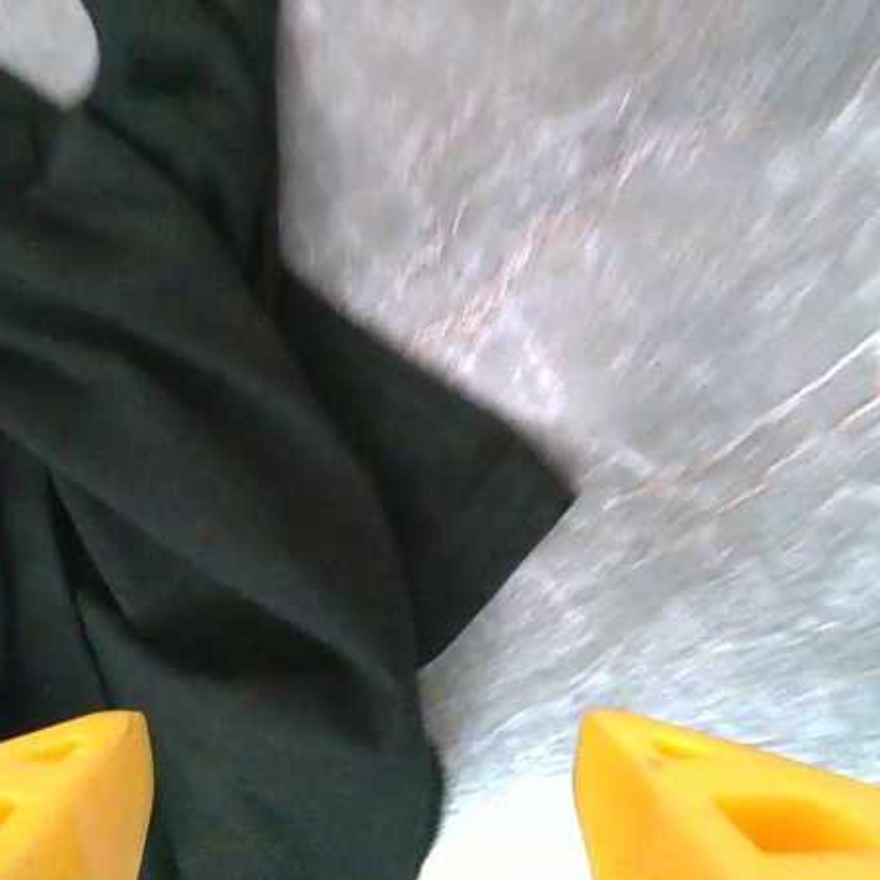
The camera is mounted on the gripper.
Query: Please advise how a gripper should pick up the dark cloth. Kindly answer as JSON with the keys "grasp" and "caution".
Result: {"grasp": "Pinch a raised fold of the fabric between the fingers and lift slowly", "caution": "The cloth is soft and floppy, so it may drape or snag as it is lifted"}
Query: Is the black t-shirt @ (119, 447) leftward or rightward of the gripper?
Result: left
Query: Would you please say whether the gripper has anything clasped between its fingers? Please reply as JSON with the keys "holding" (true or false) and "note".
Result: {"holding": false, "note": "The fingers are spread open and nothing is clasped between them"}
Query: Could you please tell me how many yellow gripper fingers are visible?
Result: Two fingers
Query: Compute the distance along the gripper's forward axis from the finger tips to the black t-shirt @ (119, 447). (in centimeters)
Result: roughly 8.3 centimeters
